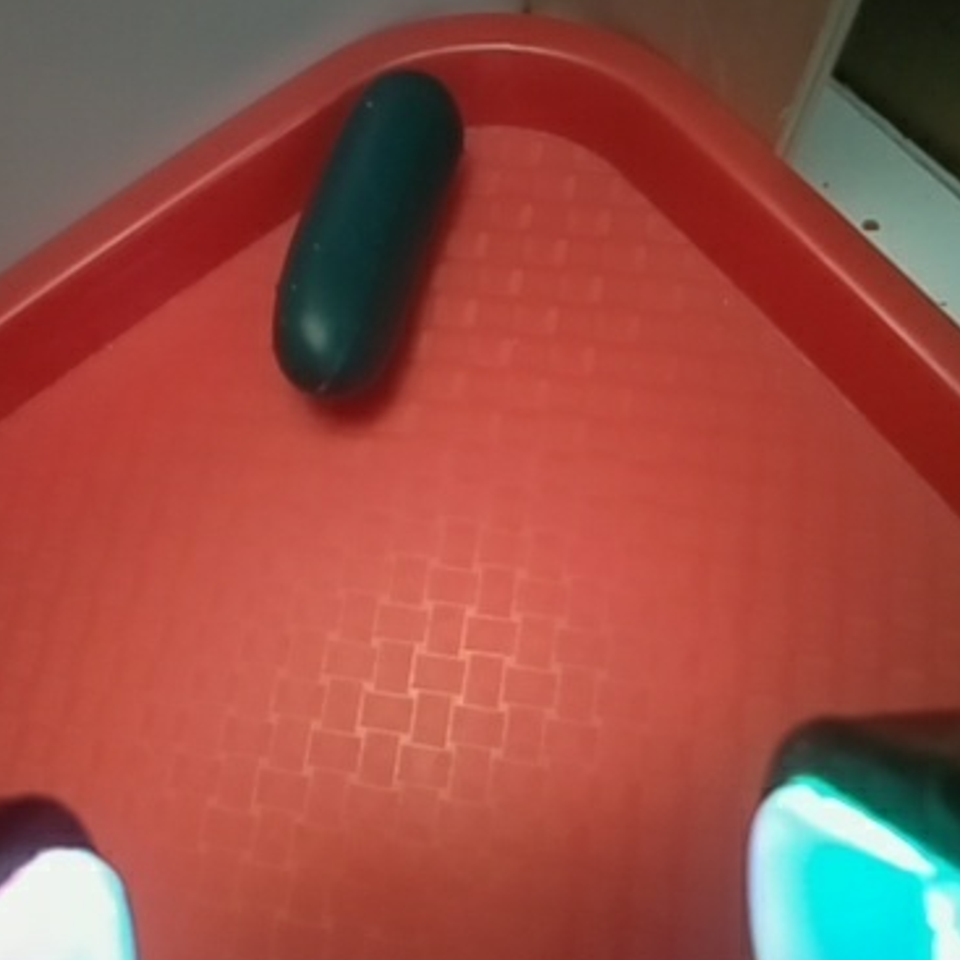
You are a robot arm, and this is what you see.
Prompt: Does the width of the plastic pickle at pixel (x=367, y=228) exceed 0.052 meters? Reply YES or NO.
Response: NO

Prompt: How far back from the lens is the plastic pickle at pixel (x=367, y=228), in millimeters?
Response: 159 millimeters

